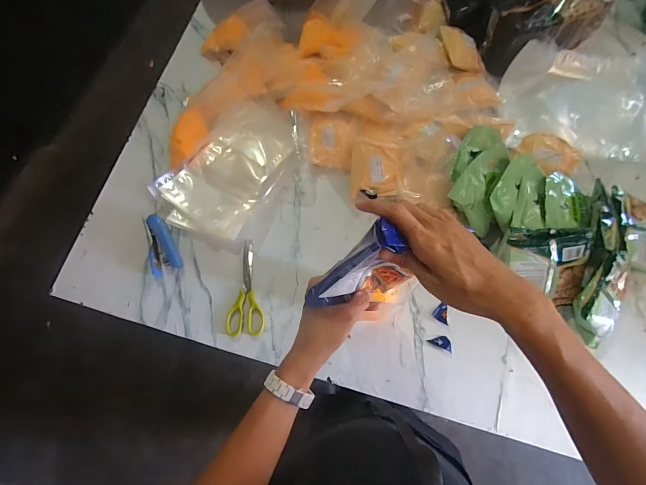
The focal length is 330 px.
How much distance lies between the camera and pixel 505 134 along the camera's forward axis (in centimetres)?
68.1

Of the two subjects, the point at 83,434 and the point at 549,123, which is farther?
the point at 83,434

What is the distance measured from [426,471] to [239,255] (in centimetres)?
46.9

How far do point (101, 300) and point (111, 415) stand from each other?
33.27 inches

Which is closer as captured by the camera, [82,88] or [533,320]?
[533,320]

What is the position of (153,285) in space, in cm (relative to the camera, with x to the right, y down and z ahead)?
(-32.8, 8.3, 64.7)

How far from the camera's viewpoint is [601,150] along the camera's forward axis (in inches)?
27.23

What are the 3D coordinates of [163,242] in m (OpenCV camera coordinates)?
(-0.312, 0.000, 0.651)

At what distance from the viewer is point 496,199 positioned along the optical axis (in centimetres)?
59.9

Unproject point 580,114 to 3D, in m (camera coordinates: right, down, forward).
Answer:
(0.551, -0.274, 0.714)

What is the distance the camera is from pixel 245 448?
30.4cm

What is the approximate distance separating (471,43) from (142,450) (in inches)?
62.72

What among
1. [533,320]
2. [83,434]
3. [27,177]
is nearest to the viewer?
[533,320]

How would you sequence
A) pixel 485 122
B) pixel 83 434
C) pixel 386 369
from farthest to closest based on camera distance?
pixel 83 434, pixel 485 122, pixel 386 369

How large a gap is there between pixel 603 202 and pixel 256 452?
0.672 metres

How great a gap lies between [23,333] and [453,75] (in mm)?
1698

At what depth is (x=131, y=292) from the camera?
642mm

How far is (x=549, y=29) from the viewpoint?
2.245ft

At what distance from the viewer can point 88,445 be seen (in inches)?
45.58

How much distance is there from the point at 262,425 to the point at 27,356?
144.5 centimetres

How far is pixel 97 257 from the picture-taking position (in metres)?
0.661

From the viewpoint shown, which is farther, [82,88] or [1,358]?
[82,88]

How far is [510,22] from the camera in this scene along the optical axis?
0.686 meters
